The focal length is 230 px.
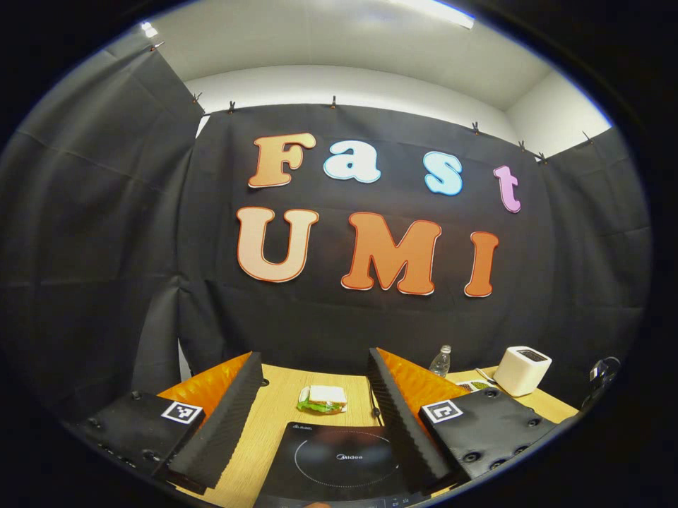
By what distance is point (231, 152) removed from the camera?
87.7 centimetres

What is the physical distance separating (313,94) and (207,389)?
139.5 cm

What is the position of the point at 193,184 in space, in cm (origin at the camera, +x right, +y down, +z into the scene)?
(-64.4, -36.3, 82.1)

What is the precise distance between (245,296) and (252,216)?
370 mm

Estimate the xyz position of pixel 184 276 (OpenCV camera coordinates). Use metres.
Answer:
(-0.650, 0.108, 0.793)

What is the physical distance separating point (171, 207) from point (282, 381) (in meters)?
0.894

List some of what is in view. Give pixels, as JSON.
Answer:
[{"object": "cooktop", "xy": [340, 462]}]

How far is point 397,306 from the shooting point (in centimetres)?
80.7

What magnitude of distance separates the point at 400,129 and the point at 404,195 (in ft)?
1.196

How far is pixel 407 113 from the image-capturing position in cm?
82.5

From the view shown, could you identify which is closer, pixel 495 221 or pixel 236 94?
pixel 495 221

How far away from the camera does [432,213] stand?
0.797 m

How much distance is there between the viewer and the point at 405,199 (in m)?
0.810

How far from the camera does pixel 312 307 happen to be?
83.1cm

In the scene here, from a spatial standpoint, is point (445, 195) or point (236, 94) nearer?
point (445, 195)

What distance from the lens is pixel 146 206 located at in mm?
584

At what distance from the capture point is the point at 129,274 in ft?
1.675
